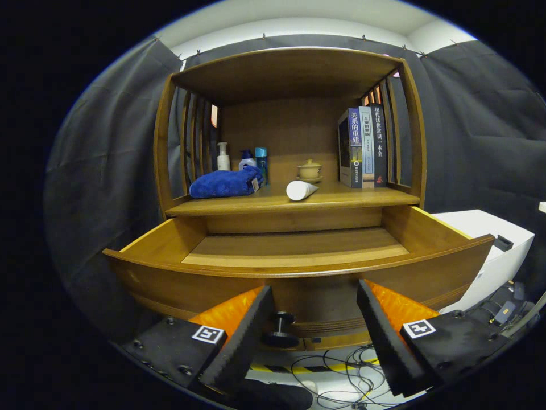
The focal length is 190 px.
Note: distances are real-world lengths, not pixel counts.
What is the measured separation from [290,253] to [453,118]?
4.050 feet

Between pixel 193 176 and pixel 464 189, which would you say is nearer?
pixel 193 176

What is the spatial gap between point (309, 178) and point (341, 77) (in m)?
0.383

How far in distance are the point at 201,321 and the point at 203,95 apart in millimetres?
665

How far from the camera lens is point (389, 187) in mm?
411

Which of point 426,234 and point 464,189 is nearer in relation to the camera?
point 426,234

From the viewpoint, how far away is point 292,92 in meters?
0.539

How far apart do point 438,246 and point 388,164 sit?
0.298 meters

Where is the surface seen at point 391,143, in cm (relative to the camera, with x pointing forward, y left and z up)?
(39.2, -30.0, 19.4)

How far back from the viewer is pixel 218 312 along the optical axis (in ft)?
0.316

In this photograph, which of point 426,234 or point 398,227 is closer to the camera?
point 426,234

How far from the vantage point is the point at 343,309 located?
0.444ft

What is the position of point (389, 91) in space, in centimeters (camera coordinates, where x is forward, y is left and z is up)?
(31.8, -27.2, 34.5)

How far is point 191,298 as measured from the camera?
0.161m

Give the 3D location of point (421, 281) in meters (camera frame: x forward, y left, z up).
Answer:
(0.121, -0.137, -0.084)

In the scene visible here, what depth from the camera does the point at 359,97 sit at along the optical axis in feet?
1.733

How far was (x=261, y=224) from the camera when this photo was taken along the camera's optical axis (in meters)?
0.483

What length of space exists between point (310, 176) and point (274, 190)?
13.8 cm

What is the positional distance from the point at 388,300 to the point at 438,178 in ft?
3.347

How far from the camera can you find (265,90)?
1.698 feet

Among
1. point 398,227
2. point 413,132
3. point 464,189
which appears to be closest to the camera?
point 413,132

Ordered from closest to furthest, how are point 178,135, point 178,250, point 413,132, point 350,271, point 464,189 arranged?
point 350,271 < point 413,132 < point 178,250 < point 464,189 < point 178,135

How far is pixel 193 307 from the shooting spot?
0.165m
